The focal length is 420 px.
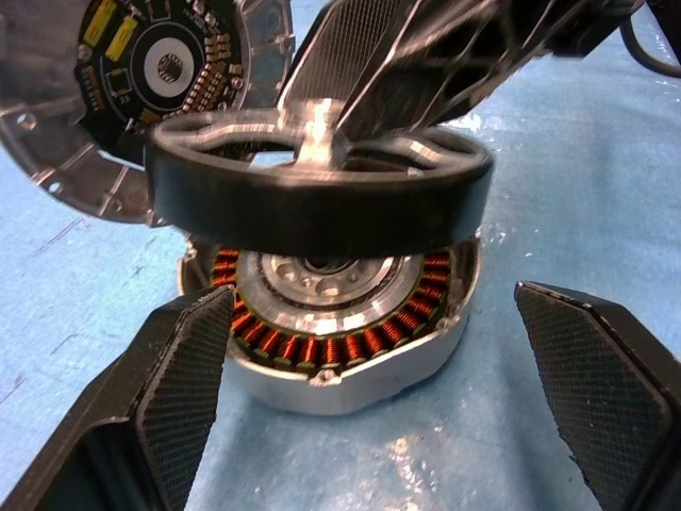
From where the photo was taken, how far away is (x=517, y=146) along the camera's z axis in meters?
0.212

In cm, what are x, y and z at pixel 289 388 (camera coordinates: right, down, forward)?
(-1.3, 3.4, 11.2)

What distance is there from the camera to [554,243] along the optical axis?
0.167 metres

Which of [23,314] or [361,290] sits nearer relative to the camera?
[361,290]

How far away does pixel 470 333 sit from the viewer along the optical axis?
5.62 inches

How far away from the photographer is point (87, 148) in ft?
0.331

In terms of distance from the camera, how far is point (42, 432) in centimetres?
13.2

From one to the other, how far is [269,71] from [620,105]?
20.6cm

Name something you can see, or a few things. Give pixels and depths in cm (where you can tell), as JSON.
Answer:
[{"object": "spoked rotor", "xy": [316, 186]}, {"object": "motor housing", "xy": [335, 341], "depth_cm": 11.9}]

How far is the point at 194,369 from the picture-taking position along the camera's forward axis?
0.254 feet

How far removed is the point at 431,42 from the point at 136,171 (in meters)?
0.084

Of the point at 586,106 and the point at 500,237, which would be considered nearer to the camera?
the point at 500,237

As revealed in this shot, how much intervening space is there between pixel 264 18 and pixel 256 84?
0.72 inches

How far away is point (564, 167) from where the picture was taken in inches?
7.82

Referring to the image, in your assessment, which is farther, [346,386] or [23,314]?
[23,314]

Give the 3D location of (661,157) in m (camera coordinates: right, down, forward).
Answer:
(0.154, -0.050, 0.199)

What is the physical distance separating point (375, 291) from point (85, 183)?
0.271 ft

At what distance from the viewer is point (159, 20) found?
10.2 centimetres
